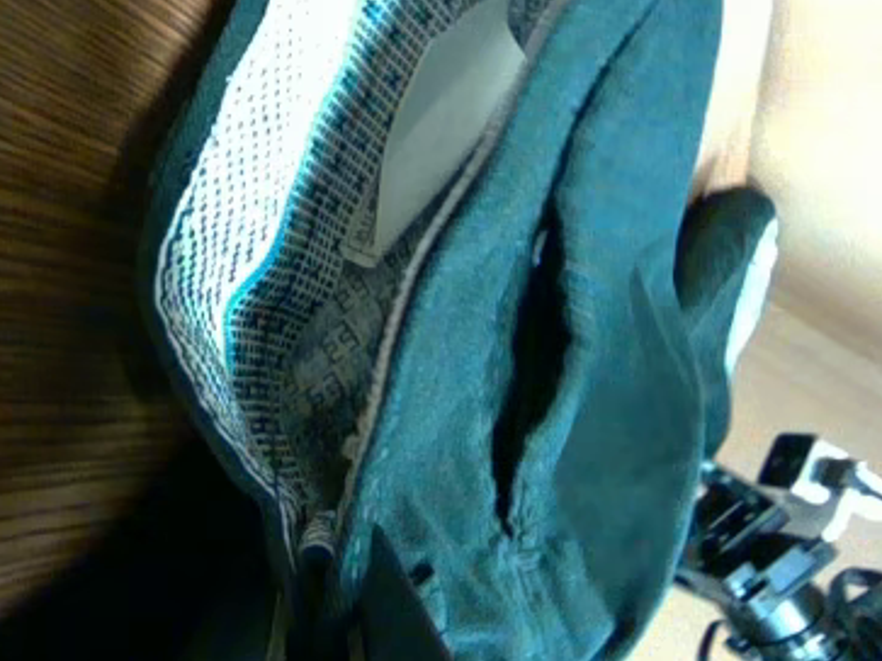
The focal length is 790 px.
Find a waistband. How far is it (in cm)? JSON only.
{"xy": [270, 261], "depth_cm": 11.0}
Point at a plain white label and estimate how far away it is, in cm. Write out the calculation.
Location: (450, 103)
Edges: (372, 232), (509, 2)
Apparent size = √((509 − 372)² + (232 − 2)²) = 268 px
Actual size ≈ 4.5 cm
Distance from the camera = focal length × actual size ÷ apparent size = 790 × 4.5 ÷ 268 = 13.3 cm
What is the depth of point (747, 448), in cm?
93.4
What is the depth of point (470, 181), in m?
0.128
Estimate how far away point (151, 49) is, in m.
0.090
